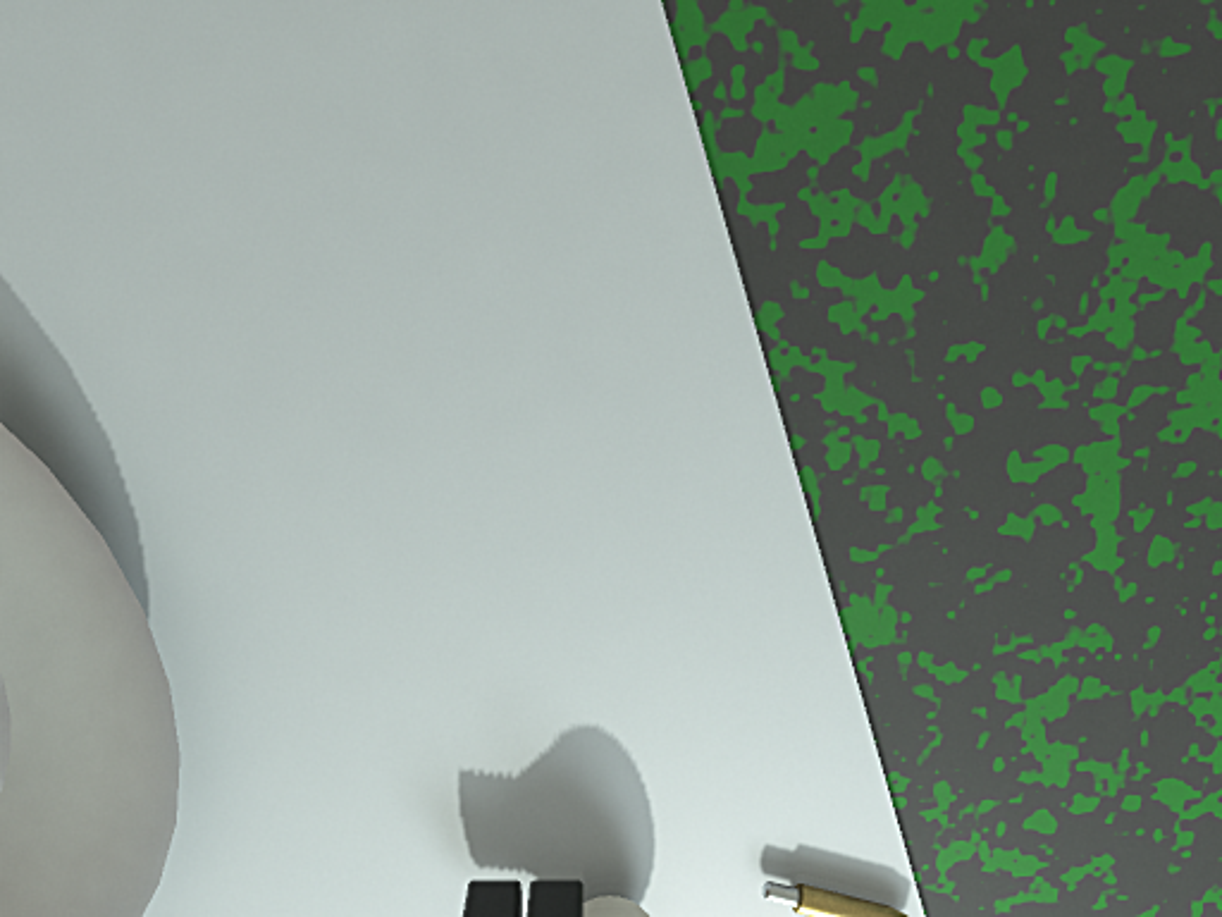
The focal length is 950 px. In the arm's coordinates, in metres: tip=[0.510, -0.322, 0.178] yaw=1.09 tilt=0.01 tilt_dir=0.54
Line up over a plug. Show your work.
Plug: pixel (824, 901)
Going straight down, the gripper lands at: (556, 561)
Gap right in the image ~ 0.082 m
Gap up in the image ~ -0.110 m
Image right, in the arm's axes = (cos(yaw), sin(yaw)) = (cos(1.09), sin(1.09)) = (0.462, 0.887)
Image up, in the arm's axes = (-sin(yaw), cos(yaw)) = (-0.887, 0.462)
Move = gap right * image right + gap up * image up = 0.082 * (0.462, 0.887) + (-0.110) * (-0.887, 0.462) = (0.135, 0.022) m
New position = tip + move = (0.510, -0.322) + (0.135, 0.022) = (0.645, -0.300) m
Distance to move = sqrt(0.135**2 + 0.022**2) = 0.137 m
Lined up before moving (within 0.02 m)? 0.137 >= 0.02, so no
